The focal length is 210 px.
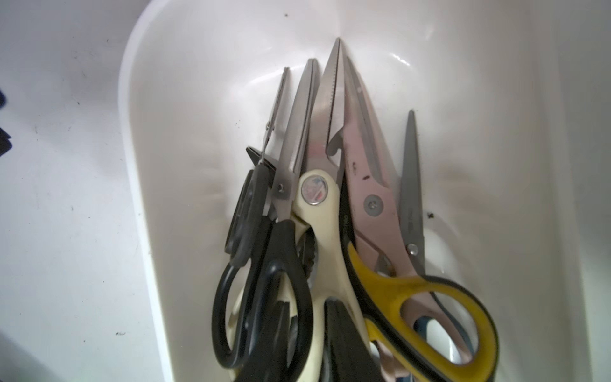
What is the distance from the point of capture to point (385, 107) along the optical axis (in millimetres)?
135

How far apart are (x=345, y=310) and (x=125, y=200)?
183 mm

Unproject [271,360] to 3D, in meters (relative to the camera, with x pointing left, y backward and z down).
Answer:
(0.010, -0.067, 0.050)

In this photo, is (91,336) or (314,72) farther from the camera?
(91,336)

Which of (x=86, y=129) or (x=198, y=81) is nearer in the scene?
(x=198, y=81)

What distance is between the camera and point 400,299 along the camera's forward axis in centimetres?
10.9

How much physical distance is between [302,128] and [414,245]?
95 millimetres

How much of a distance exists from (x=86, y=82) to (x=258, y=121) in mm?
147

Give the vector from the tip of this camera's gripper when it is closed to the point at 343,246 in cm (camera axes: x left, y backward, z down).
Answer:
(-2.1, -2.6, -2.1)

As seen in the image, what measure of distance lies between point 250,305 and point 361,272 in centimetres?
5.8

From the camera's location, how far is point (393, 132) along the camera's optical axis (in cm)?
13.5

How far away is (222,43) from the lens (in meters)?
0.126

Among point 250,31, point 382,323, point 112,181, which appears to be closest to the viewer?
point 382,323

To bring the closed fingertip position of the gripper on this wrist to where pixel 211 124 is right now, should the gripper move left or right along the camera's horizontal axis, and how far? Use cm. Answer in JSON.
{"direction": "left", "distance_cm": 6.5}

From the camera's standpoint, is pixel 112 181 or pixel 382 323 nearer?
pixel 382 323

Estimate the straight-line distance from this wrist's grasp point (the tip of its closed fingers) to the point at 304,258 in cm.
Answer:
2.5

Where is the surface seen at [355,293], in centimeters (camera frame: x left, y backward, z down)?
(-2.6, -10.9, 4.9)

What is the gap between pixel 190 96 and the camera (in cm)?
13.1

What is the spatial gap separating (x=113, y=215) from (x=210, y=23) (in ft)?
0.517

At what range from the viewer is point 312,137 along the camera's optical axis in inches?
5.15

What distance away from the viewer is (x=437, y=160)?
5.19 inches

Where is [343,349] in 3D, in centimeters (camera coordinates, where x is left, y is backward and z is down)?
(-1.3, -6.8, 4.7)

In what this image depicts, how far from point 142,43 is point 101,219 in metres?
0.150

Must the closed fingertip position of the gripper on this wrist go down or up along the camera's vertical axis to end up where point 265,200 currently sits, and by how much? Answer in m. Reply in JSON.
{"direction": "up", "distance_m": 0.045}

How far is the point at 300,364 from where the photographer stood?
0.082 m

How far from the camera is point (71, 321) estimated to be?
0.609 ft

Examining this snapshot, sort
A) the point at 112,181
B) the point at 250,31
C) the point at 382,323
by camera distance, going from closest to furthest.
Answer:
1. the point at 382,323
2. the point at 250,31
3. the point at 112,181
